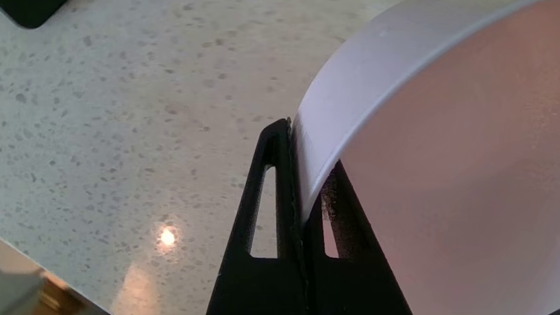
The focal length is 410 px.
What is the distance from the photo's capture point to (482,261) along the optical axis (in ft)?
0.566

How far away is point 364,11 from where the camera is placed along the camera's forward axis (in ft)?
0.636

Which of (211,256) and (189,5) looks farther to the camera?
(211,256)

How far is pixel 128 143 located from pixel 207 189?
5.1cm

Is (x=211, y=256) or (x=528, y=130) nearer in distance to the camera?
(x=528, y=130)

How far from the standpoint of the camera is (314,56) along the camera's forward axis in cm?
20.0

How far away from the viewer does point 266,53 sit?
0.194 metres

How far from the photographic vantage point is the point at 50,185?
0.688 feet

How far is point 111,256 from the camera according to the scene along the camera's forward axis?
23.8cm

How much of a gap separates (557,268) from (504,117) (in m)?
0.060

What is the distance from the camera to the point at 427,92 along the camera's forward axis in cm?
16.0

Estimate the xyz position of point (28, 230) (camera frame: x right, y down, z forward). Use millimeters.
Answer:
(-141, 41, 219)

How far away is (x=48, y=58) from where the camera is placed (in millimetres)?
181

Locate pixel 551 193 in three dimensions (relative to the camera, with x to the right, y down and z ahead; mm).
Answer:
(107, 14, 168)

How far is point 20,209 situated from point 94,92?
8.1 centimetres

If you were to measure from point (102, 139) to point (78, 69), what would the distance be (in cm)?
3.8

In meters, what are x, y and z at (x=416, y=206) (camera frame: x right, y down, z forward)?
(0.058, 0.021, 0.180)

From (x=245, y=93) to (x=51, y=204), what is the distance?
0.123 meters

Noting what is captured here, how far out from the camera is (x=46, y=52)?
0.179 metres

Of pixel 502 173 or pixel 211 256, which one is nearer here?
pixel 502 173

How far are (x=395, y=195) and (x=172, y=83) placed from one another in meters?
0.115
